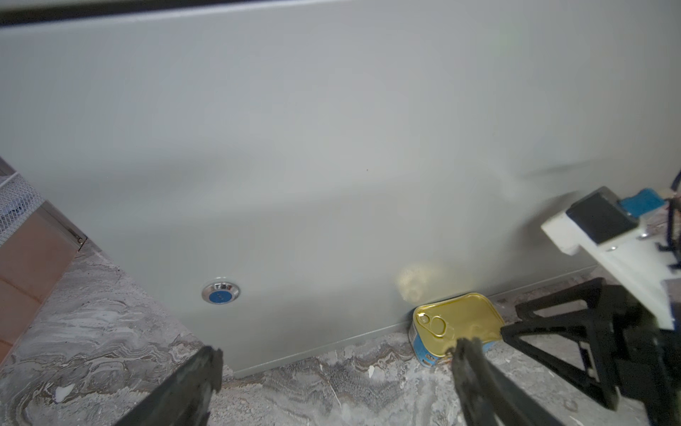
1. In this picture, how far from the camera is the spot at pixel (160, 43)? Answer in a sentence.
The camera is 8.6 centimeters from the spot at pixel (160, 43).
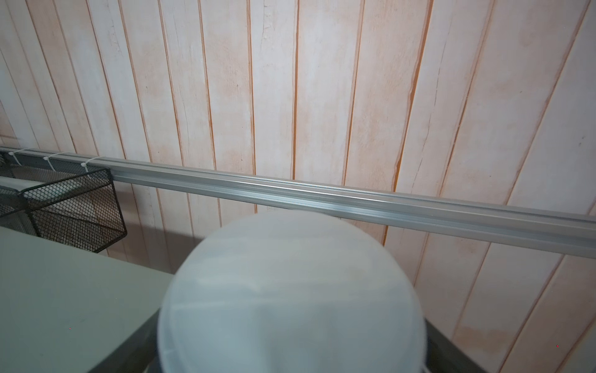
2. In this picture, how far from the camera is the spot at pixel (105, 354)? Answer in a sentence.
The camera is 12.7 centimeters from the spot at pixel (105, 354).
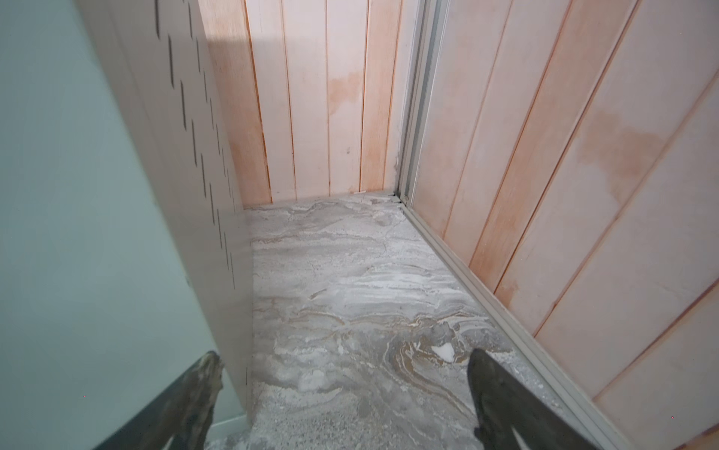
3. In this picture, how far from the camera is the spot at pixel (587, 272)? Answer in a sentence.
The camera is 25.5 centimeters from the spot at pixel (587, 272).
